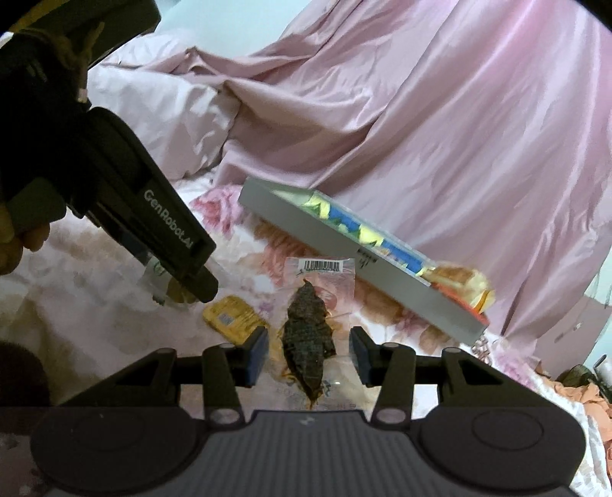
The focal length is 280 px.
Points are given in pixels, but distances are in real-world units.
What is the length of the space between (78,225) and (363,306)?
0.35 metres

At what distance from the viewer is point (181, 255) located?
0.391 ft

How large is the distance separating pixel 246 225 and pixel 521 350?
2.459 feet

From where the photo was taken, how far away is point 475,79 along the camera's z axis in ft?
1.77

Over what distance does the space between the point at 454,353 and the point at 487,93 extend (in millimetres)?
768

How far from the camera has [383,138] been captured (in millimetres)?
541

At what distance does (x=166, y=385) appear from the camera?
6.5cm

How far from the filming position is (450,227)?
56.6cm

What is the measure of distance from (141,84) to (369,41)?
1.845ft

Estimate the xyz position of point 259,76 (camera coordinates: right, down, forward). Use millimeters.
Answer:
(-112, -433, 538)

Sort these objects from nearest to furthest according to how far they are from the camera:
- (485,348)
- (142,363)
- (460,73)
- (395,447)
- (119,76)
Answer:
1. (395,447)
2. (142,363)
3. (119,76)
4. (485,348)
5. (460,73)

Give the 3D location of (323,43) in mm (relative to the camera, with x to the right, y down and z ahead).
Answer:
(33, -506, 497)

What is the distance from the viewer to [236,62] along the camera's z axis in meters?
0.47

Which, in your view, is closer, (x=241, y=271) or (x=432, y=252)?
(x=241, y=271)

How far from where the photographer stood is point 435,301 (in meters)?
0.28

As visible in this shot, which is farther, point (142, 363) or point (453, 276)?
point (453, 276)

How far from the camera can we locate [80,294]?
16.3 centimetres

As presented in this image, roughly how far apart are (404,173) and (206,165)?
0.44m

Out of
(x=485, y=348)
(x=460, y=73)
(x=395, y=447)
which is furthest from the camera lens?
(x=460, y=73)

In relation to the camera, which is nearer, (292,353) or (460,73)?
(292,353)

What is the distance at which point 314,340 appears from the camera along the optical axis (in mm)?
127

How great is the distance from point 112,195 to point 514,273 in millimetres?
801

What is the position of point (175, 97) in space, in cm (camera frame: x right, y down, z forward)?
(-19.1, -24.1, 32.2)
